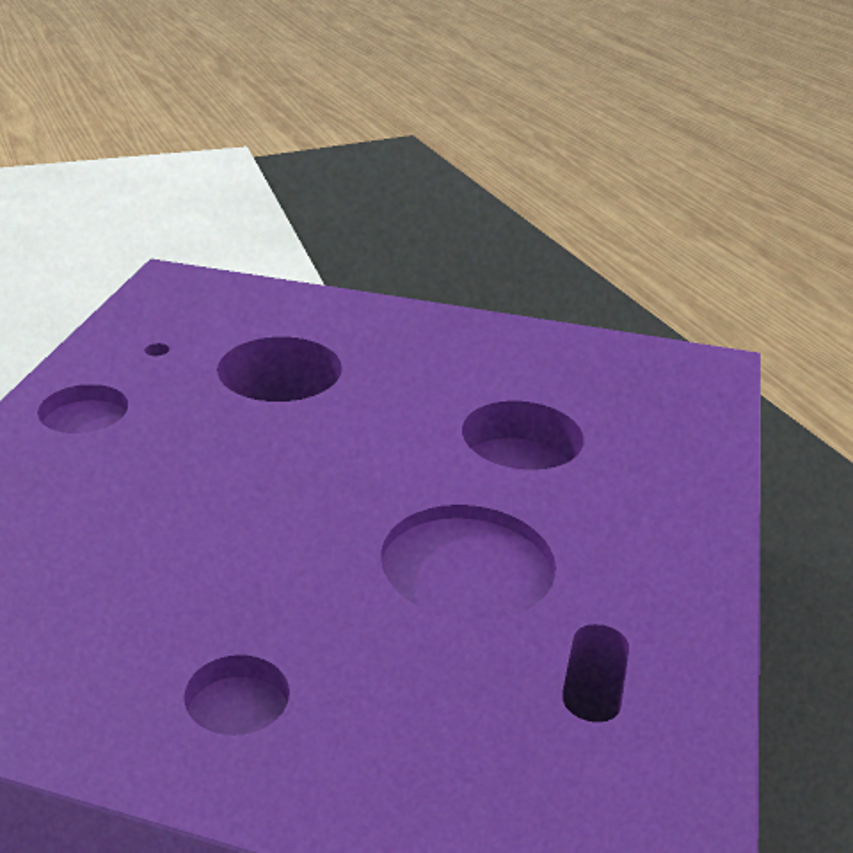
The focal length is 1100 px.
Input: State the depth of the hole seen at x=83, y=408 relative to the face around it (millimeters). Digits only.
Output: 5
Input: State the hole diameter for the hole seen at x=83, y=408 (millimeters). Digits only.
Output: 22
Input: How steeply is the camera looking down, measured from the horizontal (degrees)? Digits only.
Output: 34
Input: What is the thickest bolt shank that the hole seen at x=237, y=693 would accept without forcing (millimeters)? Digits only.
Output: 19
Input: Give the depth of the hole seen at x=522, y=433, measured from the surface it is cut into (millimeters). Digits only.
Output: 12
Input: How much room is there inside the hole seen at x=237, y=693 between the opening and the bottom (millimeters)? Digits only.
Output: 6
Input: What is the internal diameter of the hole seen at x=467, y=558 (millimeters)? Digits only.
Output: 36
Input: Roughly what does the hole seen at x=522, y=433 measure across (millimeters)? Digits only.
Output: 29
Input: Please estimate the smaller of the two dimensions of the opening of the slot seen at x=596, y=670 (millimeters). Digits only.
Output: 11
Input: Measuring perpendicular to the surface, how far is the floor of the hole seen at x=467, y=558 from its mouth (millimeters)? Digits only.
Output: 4
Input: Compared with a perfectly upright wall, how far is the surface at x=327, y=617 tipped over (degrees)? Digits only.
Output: 90
